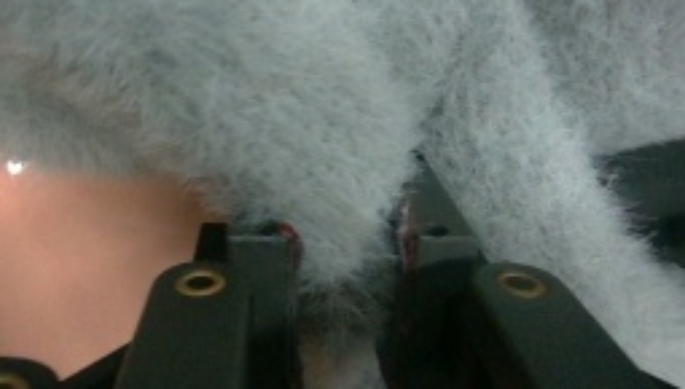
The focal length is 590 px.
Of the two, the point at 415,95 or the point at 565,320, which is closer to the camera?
the point at 565,320

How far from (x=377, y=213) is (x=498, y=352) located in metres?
0.028

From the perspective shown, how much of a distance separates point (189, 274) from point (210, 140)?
20 millimetres

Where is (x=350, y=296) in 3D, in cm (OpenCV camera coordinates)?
(0.1, 1.5, 8.7)

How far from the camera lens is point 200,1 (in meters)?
0.079

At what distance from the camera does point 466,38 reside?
9.3 centimetres

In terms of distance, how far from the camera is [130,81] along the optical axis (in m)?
0.079

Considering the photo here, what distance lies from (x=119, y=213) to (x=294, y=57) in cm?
8.1

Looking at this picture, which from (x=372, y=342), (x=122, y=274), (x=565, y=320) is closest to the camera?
(x=565, y=320)

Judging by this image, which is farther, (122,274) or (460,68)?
(122,274)

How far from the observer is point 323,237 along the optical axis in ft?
0.276

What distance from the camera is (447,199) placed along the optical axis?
3.40 inches

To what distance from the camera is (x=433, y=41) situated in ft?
0.297

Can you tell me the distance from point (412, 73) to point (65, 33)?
2.00 inches

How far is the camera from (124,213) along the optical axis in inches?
5.58

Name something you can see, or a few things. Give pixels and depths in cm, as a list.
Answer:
- glove [240,54]: 8.0 cm

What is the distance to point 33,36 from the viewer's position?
77 mm

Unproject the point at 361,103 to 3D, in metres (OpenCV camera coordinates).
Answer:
(0.002, -0.013, 0.085)
